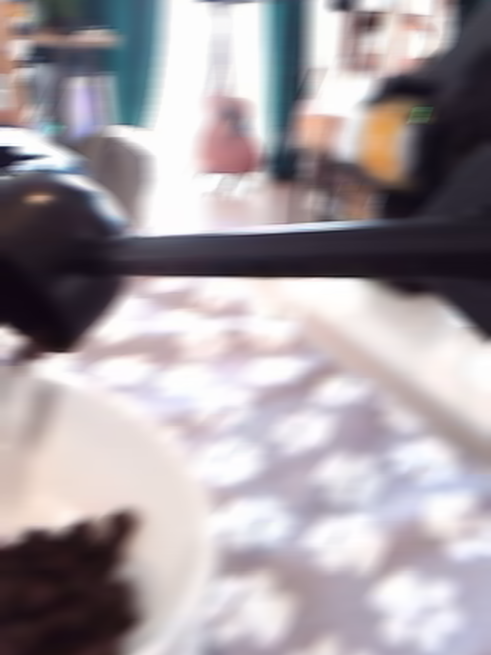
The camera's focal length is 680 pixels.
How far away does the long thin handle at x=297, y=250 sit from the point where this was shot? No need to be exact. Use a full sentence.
The range from the camera to the long thin handle at x=297, y=250 is 12 cm.
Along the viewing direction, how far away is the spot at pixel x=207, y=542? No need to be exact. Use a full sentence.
The range from the camera to the spot at pixel x=207, y=542 is 21 cm.
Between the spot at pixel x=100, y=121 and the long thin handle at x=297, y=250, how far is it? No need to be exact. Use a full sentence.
A straight line from the long thin handle at x=297, y=250 to the spot at pixel x=100, y=121 would be 344 cm long.
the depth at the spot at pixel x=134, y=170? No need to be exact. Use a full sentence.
From the lens, the spot at pixel x=134, y=170 is about 308 cm away.
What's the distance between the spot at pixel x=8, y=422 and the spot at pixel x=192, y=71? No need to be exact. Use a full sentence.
The spot at pixel x=192, y=71 lies at a distance from the spot at pixel x=8, y=422 of about 376 cm.
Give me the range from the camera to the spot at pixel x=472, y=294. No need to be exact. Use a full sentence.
The distance from the camera to the spot at pixel x=472, y=294 is 10 cm.
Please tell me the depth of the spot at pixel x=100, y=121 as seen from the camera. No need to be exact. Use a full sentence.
The z-distance from the camera to the spot at pixel x=100, y=121 is 333 cm.
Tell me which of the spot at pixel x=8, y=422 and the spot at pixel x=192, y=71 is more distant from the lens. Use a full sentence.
In terms of distance to the camera, between the spot at pixel x=8, y=422 and the spot at pixel x=192, y=71 the larger belongs to the spot at pixel x=192, y=71.
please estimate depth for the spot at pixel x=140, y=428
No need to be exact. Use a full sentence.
The estimated depth of the spot at pixel x=140, y=428 from the camera is 25 cm.
